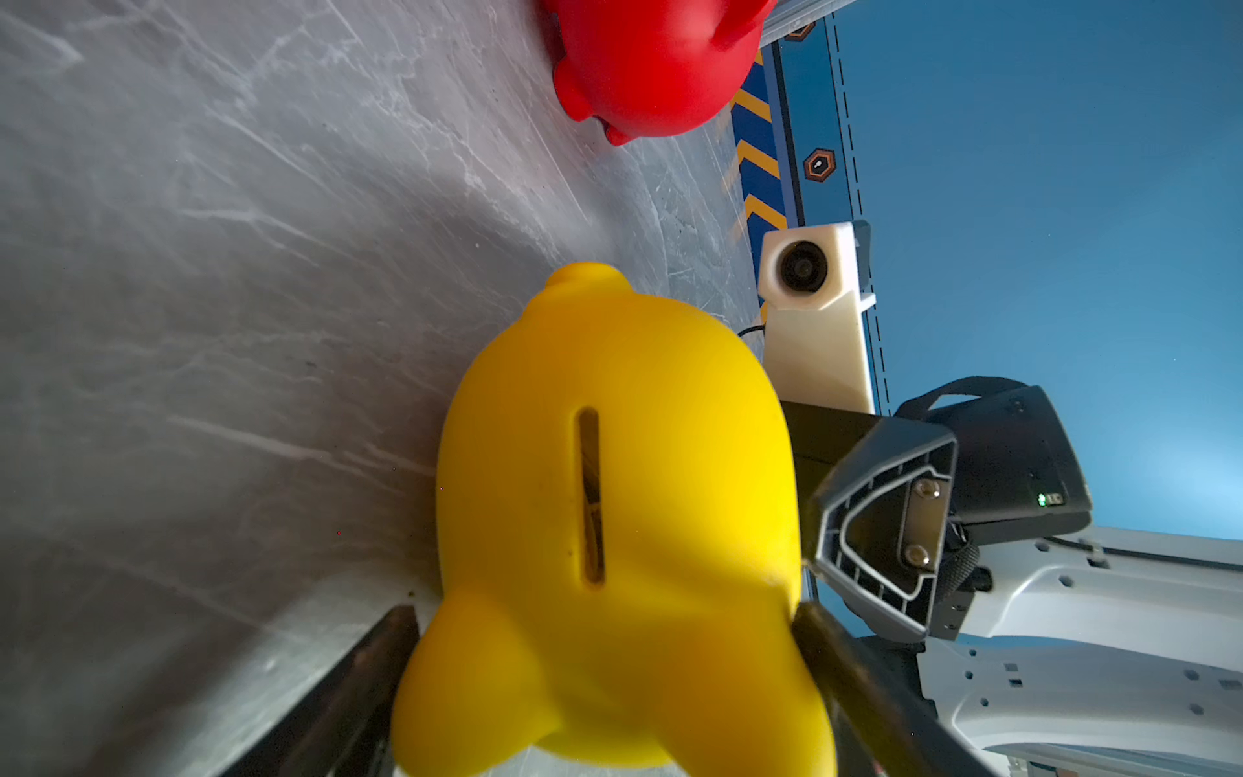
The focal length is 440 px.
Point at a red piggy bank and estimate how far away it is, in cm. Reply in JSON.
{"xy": [658, 60], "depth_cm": 19.4}
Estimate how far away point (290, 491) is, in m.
0.10
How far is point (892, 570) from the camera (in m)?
0.15
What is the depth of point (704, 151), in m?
0.48
